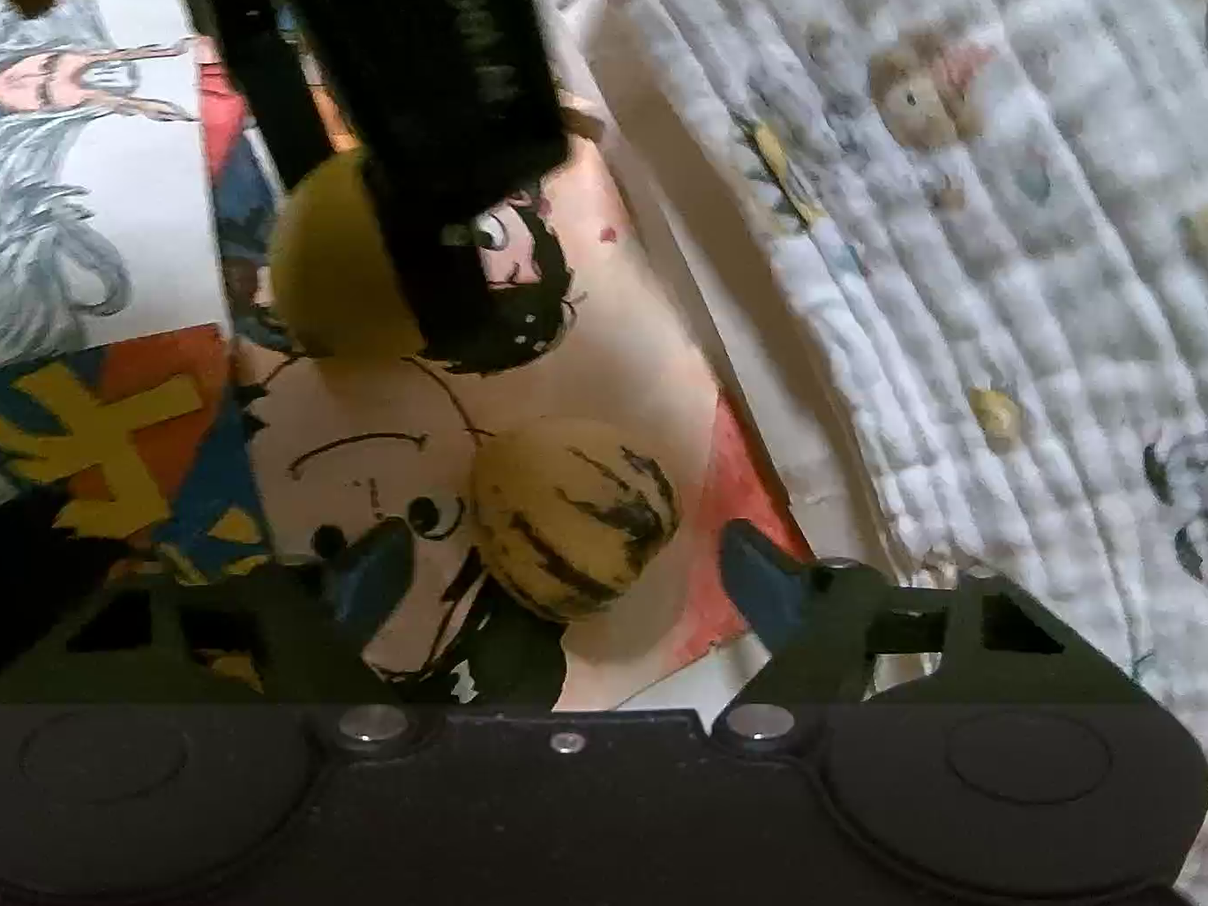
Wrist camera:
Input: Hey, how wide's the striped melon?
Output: I'd put it at 4.8 centimeters.
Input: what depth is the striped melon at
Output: I'd say 14.7 centimeters.
